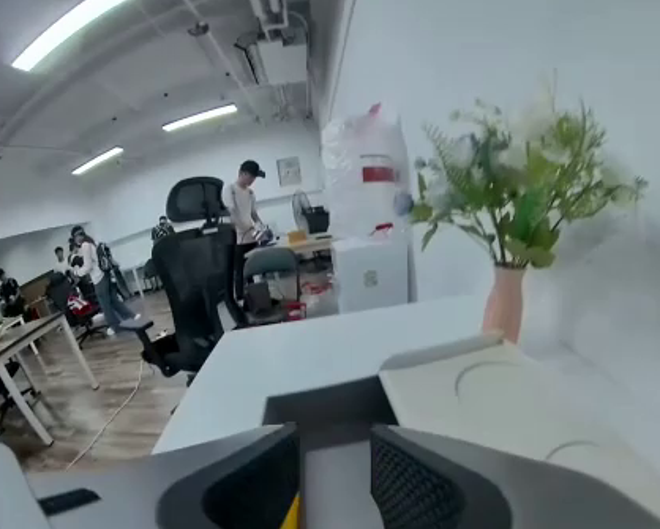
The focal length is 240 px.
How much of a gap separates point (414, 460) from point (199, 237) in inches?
45.72

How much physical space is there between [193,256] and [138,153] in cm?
543.0

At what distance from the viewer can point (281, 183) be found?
188.64 inches

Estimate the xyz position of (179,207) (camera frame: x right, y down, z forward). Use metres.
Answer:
(-0.620, -0.256, 0.925)

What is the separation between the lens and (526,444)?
3.85 inches

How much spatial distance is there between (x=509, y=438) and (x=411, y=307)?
1.341ft

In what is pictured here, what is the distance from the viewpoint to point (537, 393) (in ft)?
0.443

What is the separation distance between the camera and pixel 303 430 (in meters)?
0.212

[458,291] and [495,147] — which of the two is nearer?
[495,147]

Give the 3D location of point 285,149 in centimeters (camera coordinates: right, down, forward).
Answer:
(-87.4, -228.8, 465.7)

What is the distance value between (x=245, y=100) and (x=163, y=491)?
200.77 inches

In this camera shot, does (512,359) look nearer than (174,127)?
Yes

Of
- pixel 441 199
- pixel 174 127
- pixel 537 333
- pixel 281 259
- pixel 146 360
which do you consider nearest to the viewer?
pixel 441 199

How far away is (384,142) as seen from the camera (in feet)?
2.924

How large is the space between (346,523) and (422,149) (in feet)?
2.928

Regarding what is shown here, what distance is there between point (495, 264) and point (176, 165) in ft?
19.127

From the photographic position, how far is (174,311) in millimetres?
989

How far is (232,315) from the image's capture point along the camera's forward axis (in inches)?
49.05

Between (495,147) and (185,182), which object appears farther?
(185,182)

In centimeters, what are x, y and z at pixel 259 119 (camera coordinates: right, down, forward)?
(-132.4, -282.4, 437.4)

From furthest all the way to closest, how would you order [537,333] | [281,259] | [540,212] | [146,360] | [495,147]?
[281,259]
[146,360]
[537,333]
[495,147]
[540,212]

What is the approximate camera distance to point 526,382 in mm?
150

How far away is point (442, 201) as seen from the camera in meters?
0.287
